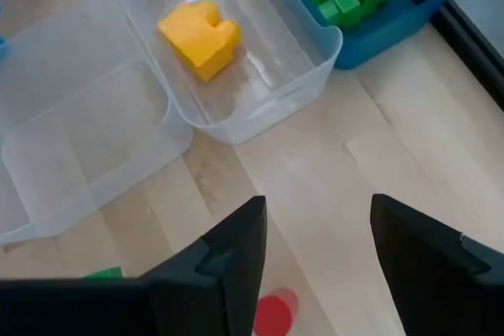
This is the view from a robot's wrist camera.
I'm curious how wide the yellow block at (203, 37) is. Measure in cm. A rough figure will do. Write numbers in words.
Answer:
Seven centimetres.
distance camera the yellow block at (203, 37)
Measure in cm. A rough figure will do. Write numbers in words.
Answer:
Thirty-one centimetres.
